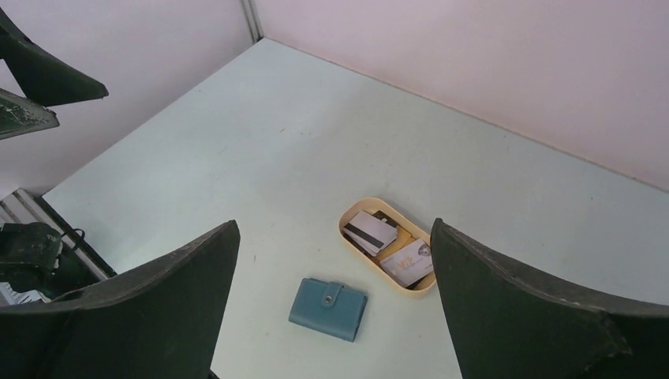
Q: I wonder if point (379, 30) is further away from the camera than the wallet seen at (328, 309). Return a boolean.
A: true
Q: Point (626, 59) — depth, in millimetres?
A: roughly 527 mm
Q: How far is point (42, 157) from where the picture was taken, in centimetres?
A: roughly 75.4 cm
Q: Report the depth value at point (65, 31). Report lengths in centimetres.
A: roughly 68.9 cm
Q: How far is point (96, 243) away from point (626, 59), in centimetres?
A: roughly 97.6 cm
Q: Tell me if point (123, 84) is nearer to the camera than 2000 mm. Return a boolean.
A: true
